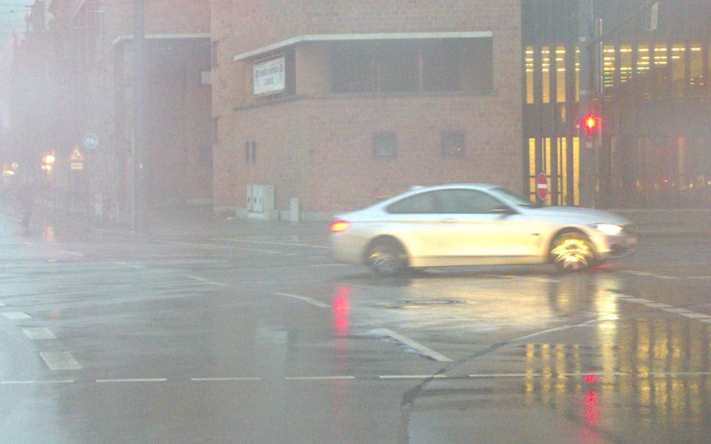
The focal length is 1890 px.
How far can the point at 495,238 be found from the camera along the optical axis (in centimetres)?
2799

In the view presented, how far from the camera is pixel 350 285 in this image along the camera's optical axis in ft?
94.2

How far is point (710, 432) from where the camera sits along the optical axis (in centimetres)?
4272

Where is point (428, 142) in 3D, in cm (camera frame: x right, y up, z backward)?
(260, 277, -6664)

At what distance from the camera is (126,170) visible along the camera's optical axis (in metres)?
78.9

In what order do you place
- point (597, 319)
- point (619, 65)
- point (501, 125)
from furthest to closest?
point (501, 125), point (619, 65), point (597, 319)

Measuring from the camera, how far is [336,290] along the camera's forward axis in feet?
94.3

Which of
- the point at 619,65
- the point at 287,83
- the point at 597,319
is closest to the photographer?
the point at 597,319

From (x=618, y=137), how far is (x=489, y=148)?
861 cm

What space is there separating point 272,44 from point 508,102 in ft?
39.6

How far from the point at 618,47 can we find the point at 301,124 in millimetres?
15425

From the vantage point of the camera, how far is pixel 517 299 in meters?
28.0

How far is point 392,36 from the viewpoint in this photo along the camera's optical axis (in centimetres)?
6652

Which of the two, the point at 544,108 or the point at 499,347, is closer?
the point at 499,347

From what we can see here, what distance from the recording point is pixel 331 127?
219ft

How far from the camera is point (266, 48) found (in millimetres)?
74921

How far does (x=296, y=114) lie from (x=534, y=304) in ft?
141

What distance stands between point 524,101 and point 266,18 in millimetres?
13521

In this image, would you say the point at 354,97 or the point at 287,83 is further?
the point at 287,83

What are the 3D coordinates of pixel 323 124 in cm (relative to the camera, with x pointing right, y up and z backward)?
(-112, 343, -6668)

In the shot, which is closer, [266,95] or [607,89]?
[607,89]

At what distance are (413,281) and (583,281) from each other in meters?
2.59

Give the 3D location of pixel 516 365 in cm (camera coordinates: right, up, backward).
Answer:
(237, -211, -2793)
